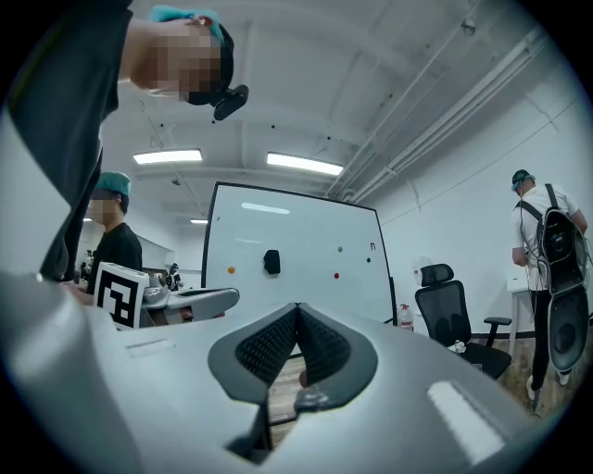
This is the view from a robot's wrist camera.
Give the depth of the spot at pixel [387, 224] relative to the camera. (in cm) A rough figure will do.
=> 278
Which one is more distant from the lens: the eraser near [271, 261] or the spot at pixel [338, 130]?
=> spot at pixel [338, 130]
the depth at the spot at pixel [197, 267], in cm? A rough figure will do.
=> 435
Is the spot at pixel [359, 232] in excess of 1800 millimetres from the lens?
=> No
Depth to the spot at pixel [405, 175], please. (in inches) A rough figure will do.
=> 91
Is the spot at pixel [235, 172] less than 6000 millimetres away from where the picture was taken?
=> Yes
